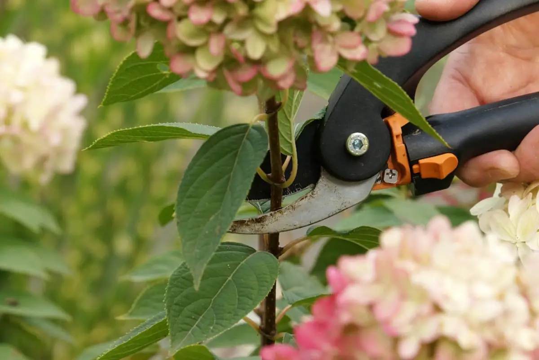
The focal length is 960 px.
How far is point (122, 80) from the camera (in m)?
0.361
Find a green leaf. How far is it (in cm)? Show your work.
Location: (216, 190)
Endpoints: (195, 289), (245, 123)
Size in pixels = sqrt((245 - 195)^2 + (289 - 123)^2) = 173 px
Actual size ≈ 6.1 cm
Distance = focal length * actual size / size in pixels = 960 * 6.1 / 173 = 33.8 cm
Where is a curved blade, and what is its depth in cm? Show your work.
Location: (309, 206)
Endpoints: (228, 231), (377, 176)
Size in pixels = sqrt((377 - 228)^2 + (231 - 176)^2) = 159 px
Actual size ≈ 6.7 cm
Distance = focal length * actual size / size in pixels = 960 * 6.7 / 159 = 40.5 cm
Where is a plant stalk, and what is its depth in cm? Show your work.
Location: (275, 204)
Endpoints: (267, 345), (273, 96)
Size in pixels = sqrt((273 - 267)^2 + (345 - 96)^2) = 249 px
Actual size ≈ 10.0 cm
Distance = focal length * actual size / size in pixels = 960 * 10.0 / 249 = 38.6 cm
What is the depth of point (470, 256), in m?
0.277
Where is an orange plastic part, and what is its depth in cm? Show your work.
Location: (402, 162)
Endpoints: (384, 121), (444, 178)
Size in pixels = sqrt((444 - 384)^2 + (178 - 121)^2) = 83 px
Actual size ≈ 3.6 cm
Distance = focal length * actual size / size in pixels = 960 * 3.6 / 83 = 41.6 cm
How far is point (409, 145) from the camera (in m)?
0.416
